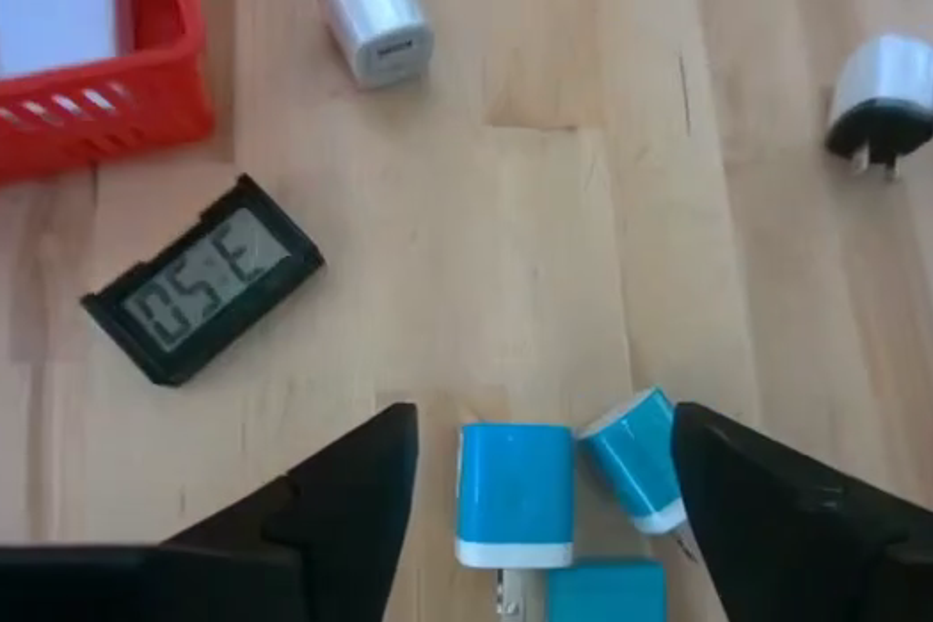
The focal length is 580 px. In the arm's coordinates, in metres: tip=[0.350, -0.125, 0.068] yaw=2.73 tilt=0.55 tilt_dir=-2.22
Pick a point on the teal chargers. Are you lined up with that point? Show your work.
Teal chargers: pixel (514, 493)
Going straight down, the gripper lands at: (508, 428)
Gap right in the image ≈ 0.001 m
Gap up in the image ≈ -0.017 m
Image right, in the arm's axes = (cos(yaw), sin(yaw)) = (cos(2.73), sin(2.73)) = (-0.916, 0.400)
Image up, in the arm's axes = (-sin(yaw), cos(yaw)) = (-0.400, -0.916)
Move = gap right · image right + gap up · image up = 0.001 · (-0.916, 0.400) + (-0.017) · (-0.400, -0.916) = (0.006, 0.016) m
Goal = tip + move = (0.350, -0.125) + (0.006, 0.016) = (0.356, -0.109) m
Length of the move = √(0.006² + 0.016²) = 0.017 m
Lined up (within 0.02 m)? 0.017 < 0.02, so yes
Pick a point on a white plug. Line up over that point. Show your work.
White plug: pixel (884, 96)
Going straight down, the gripper lands at: (508, 428)
Gap right in the image ≈ 0.137 m
Gap up in the image ≈ 0.116 m
Image right, in the arm's axes = (cos(yaw), sin(yaw)) = (cos(2.73), sin(2.73)) = (-0.916, 0.400)
Image up, in the arm's axes = (-sin(yaw), cos(yaw)) = (-0.400, -0.916)
Move = gap right · image right + gap up · image up = 0.137 · (-0.916, 0.400) + 0.116 · (-0.400, -0.916) = (-0.172, -0.051) m
Goal = tip + move = (0.350, -0.125) + (-0.172, -0.051) = (0.178, -0.176) m
Length of the move = √((-0.172)² + (-0.051)²) = 0.179 m
Lined up before moving (within 0.02 m)? 0.179 ≥ 0.02, so no
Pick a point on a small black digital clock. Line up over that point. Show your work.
Small black digital clock: pixel (205, 303)
Going straight down, the gripper lands at: (508, 428)
Gap right in the image ≈ -0.091 m
Gap up in the image ≈ 0.038 m
Image right, in the arm's axes = (cos(yaw), sin(yaw)) = (cos(2.73), sin(2.73)) = (-0.916, 0.400)
Image up, in the arm's axes = (-sin(yaw), cos(yaw)) = (-0.400, -0.916)
Move = gap right · image right + gap up · image up = -0.091 · (-0.916, 0.400) + 0.038 · (-0.400, -0.916) = (0.068, -0.071) m
Goal = tip + move = (0.350, -0.125) + (0.068, -0.071) = (0.418, -0.196) m
Length of the move = √(0.068² + (-0.071)²) = 0.098 m
Lined up before moving (within 0.02 m)? 0.098 ≥ 0.02, so no
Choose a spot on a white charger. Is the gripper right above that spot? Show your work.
White charger: pixel (377, 38)
Going straight down, the gripper lands at: (508, 428)
Gap right in the image ≈ -0.040 m
Gap up in the image ≈ 0.122 m
Image right, in the arm's axes = (cos(yaw), sin(yaw)) = (cos(2.73), sin(2.73)) = (-0.916, 0.400)
Image up, in the arm's axes = (-sin(yaw), cos(yaw)) = (-0.400, -0.916)
Move = gap right · image right + gap up · image up = -0.040 · (-0.916, 0.400) + 0.122 · (-0.400, -0.916) = (-0.012, -0.128) m
Goal = tip + move = (0.350, -0.125) + (-0.012, -0.128) = (0.338, -0.253) m
Length of the move = √((-0.012)² + (-0.128)²) = 0.129 m
Lined up (within 0.02 m)? 0.129 ≥ 0.02, so no
